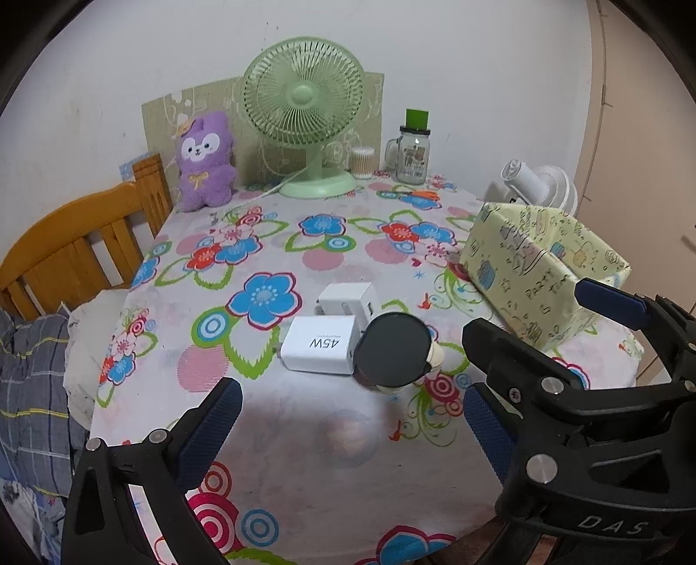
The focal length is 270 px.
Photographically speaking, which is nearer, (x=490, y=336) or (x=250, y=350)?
(x=490, y=336)

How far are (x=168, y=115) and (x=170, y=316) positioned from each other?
51.0 centimetres

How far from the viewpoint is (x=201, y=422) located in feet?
0.243

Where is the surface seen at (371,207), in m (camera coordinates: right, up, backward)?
(0.038, 0.180, -0.474)

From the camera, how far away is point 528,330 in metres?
0.226

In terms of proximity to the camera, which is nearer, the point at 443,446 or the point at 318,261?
the point at 443,446

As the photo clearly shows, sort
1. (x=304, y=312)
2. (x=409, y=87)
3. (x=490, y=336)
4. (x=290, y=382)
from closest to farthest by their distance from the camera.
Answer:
(x=490, y=336)
(x=290, y=382)
(x=304, y=312)
(x=409, y=87)

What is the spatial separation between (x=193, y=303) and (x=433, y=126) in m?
0.748

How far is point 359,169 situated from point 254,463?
0.622m

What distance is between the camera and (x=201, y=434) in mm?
72

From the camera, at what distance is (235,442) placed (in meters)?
0.171

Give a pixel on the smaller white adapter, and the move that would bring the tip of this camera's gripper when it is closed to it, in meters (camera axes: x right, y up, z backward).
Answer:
(346, 300), offset (-0.004, 0.037, -0.093)

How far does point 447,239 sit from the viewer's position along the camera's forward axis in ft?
1.289

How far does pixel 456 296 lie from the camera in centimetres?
29.6

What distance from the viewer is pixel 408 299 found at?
0.289 metres

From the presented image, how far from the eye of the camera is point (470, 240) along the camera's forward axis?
0.292m

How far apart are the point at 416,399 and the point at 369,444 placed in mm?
54

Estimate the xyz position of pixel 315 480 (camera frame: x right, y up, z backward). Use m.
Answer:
(-0.025, -0.123, -0.155)
